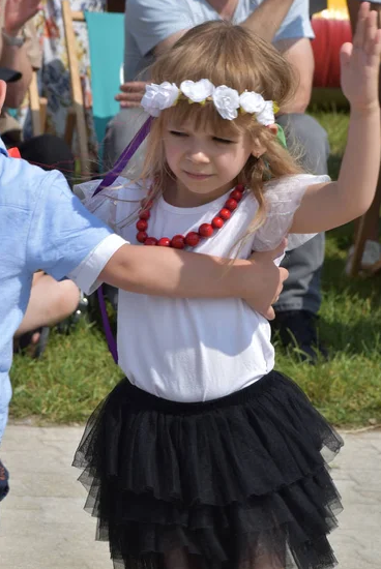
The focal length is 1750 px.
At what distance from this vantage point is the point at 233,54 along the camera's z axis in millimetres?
3606

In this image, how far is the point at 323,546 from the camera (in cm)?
377

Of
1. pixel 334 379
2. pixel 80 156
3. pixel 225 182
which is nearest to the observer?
pixel 225 182

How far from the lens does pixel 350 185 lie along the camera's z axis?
11.1ft

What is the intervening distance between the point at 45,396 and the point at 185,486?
3.07m

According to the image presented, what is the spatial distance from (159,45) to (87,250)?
13.8 feet

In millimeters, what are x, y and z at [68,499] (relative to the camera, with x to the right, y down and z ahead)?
(-386, 681, 5548)

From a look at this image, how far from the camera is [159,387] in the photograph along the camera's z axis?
12.0 ft

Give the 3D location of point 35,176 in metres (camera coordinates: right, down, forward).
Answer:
(-0.30, -0.21, 3.38)

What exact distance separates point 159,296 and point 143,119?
0.68m

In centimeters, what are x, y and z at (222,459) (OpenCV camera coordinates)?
(6, 36, 355)

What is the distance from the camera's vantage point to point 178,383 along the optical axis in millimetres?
3629

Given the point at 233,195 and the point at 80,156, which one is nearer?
the point at 233,195

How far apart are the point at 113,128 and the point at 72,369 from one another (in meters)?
1.06

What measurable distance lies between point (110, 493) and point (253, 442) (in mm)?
343

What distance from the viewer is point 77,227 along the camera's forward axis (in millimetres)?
3380

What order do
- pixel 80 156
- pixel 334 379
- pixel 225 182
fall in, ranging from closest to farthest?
pixel 225 182
pixel 334 379
pixel 80 156

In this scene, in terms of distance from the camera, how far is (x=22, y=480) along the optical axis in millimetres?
5703

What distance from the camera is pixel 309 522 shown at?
3665 mm

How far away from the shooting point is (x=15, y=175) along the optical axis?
336cm

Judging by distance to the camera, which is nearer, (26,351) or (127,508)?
(127,508)

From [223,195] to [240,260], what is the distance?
17 cm

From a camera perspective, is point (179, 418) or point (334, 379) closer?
point (179, 418)
